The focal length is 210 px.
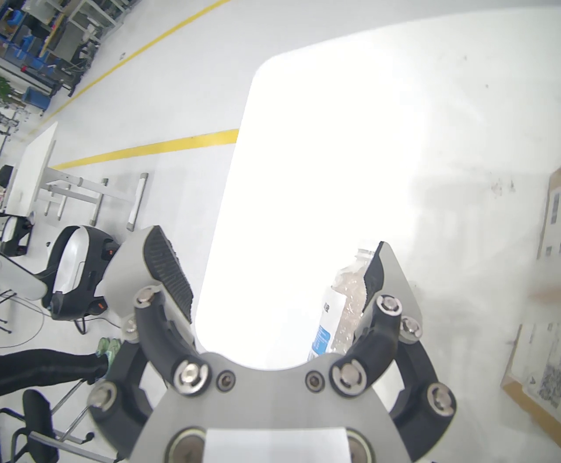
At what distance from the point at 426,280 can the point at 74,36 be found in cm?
564.7

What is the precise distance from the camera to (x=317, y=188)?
325 mm

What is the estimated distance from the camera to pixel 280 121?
383 mm

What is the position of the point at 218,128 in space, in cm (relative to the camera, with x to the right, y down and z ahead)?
(-37.0, -71.2, 139.2)

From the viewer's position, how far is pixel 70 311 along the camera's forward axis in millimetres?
1349

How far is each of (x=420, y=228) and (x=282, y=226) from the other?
0.188 meters

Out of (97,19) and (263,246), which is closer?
(263,246)

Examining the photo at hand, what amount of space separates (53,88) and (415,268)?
6.669 meters

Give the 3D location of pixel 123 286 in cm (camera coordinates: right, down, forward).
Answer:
(-6.6, 2.3, 8.9)

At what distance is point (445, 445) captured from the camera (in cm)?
19.9

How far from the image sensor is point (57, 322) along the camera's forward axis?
1.918 metres

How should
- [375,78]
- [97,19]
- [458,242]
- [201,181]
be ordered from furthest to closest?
[97,19]
[201,181]
[375,78]
[458,242]

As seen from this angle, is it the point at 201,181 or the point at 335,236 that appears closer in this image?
the point at 335,236

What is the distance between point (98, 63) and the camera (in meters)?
2.941

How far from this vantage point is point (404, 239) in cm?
25.8

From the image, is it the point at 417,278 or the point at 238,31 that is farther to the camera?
the point at 238,31

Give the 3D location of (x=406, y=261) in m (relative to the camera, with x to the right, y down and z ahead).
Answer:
(0.164, 0.034, 0.254)

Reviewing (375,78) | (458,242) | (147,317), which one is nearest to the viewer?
(147,317)

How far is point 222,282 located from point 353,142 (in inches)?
12.34

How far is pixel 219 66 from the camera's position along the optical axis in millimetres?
1529

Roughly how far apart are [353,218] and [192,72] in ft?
6.778

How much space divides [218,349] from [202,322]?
5.6 centimetres

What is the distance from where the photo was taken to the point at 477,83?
0.245 m
